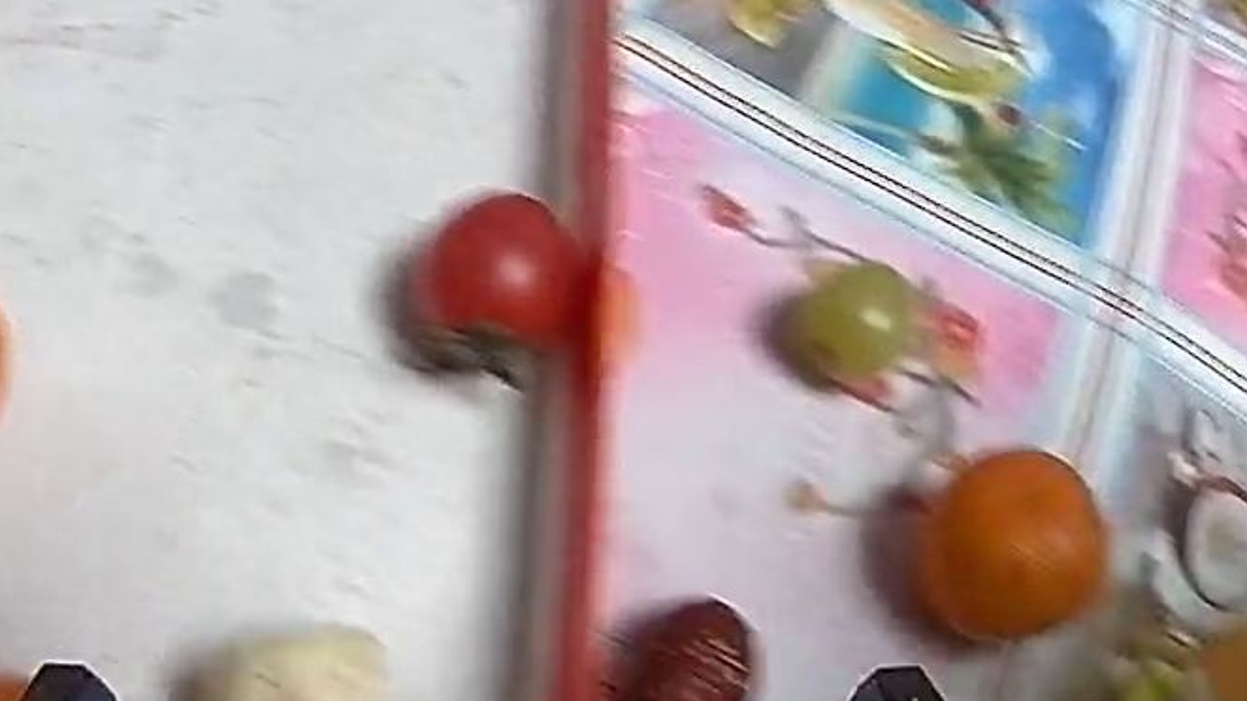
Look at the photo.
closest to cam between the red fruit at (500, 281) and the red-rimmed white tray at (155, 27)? The red fruit
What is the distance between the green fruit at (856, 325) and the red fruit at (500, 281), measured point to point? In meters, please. Around 0.070 m
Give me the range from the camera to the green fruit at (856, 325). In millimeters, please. Around 214 mm
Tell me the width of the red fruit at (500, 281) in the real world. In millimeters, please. Around 32 mm
